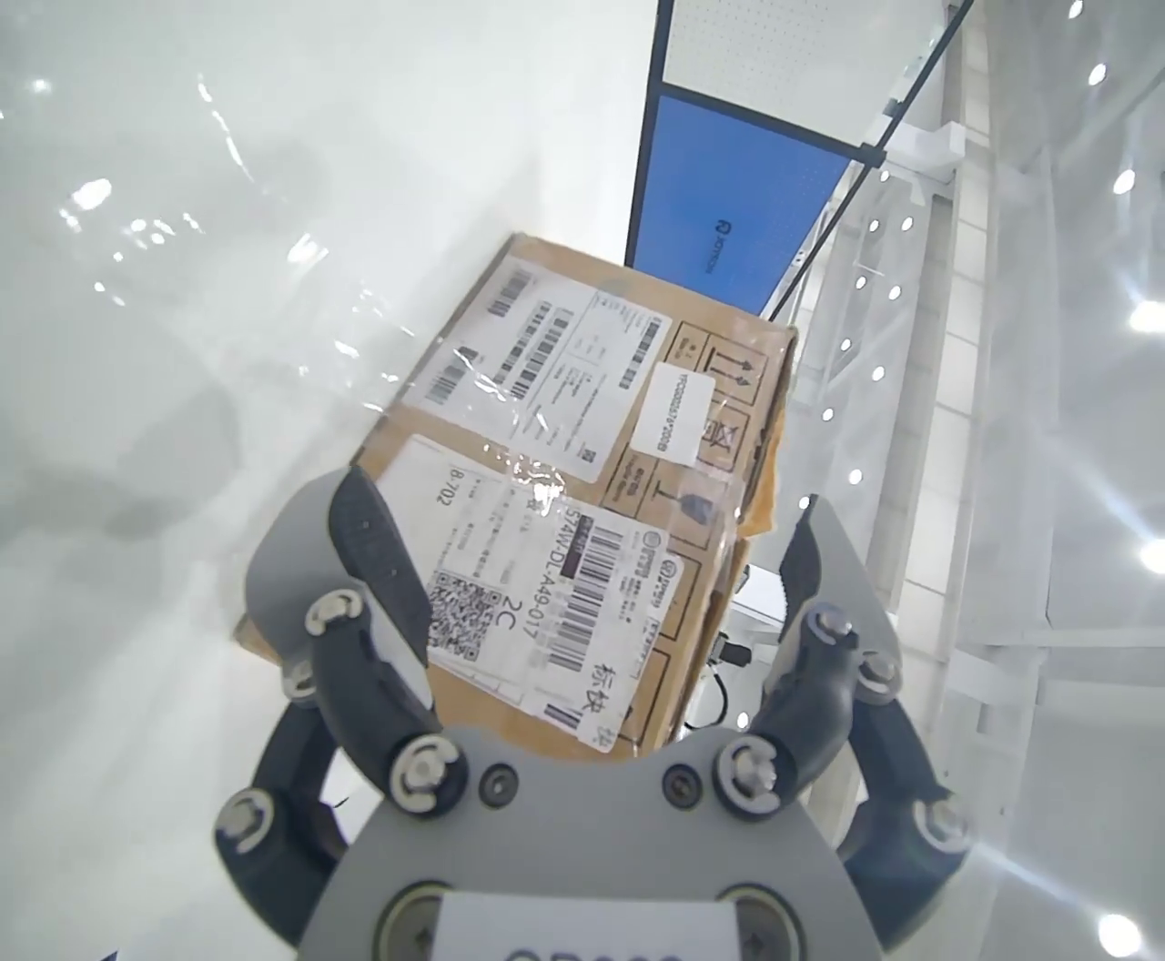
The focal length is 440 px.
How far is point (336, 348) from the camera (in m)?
0.15
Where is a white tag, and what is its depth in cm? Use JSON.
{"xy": [584, 934], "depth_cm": 4.5}
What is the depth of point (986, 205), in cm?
519.4
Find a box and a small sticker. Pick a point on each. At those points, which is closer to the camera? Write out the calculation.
Box: pixel (704, 593), depth: about 17.4 cm
Small sticker: pixel (671, 410), depth: about 20.4 cm
Compare the depths: 17.4 < 20.4
Closer to the camera: box
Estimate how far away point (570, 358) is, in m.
0.21
